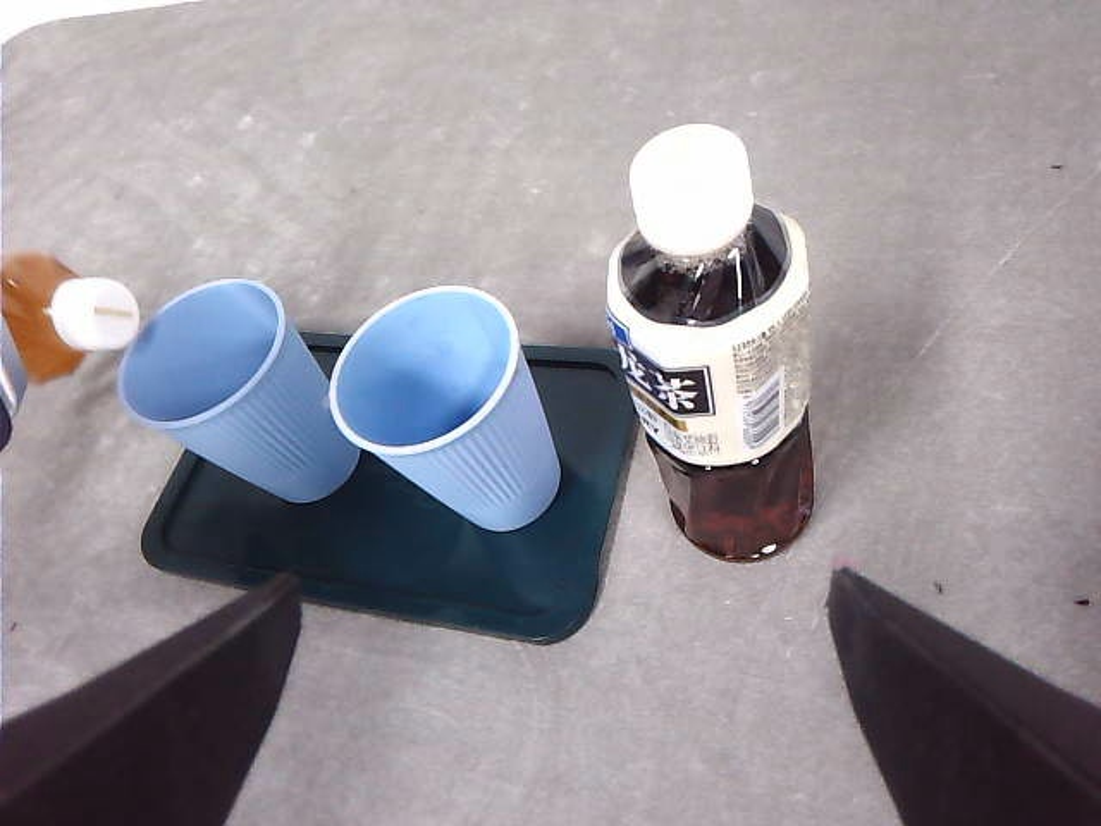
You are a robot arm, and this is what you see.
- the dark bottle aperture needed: 58 mm.
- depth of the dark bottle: 224 mm.
